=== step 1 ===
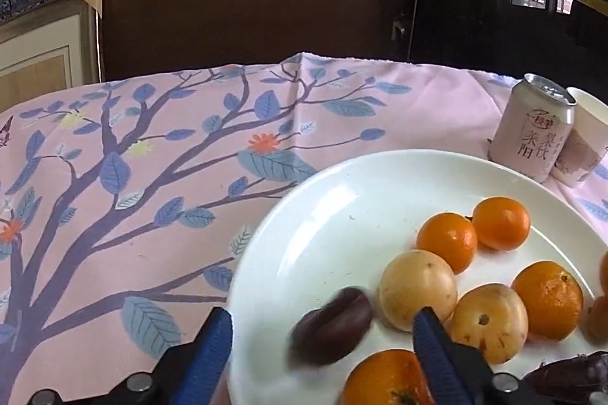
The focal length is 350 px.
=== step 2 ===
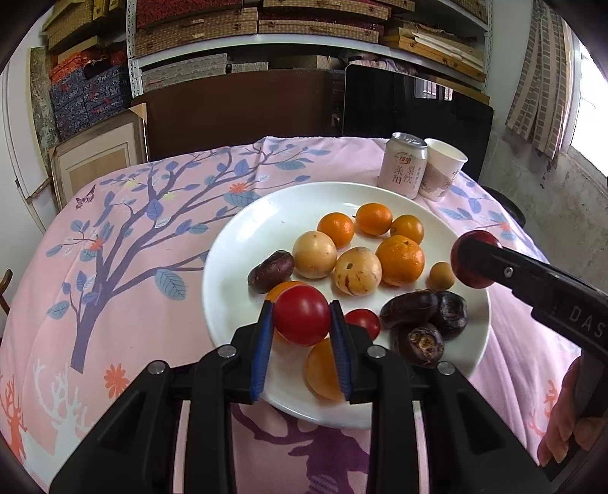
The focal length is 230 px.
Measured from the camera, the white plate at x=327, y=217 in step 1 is 20.5 centimetres away.
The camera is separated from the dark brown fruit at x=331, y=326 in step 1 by 14.0 centimetres.
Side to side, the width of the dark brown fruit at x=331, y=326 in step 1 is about 2.4 centimetres.
